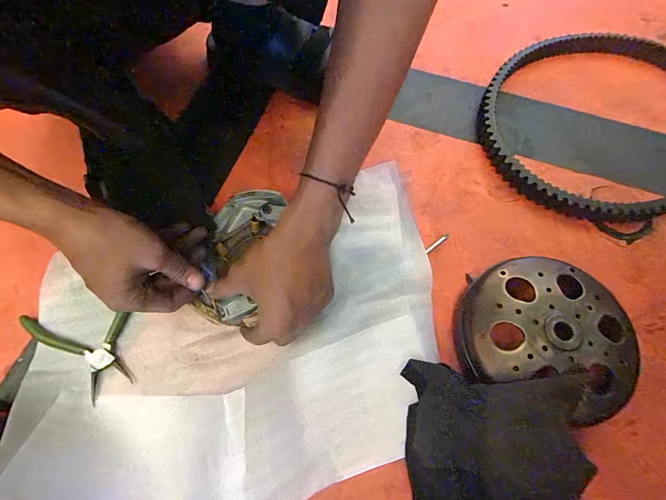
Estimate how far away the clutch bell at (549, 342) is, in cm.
32.8
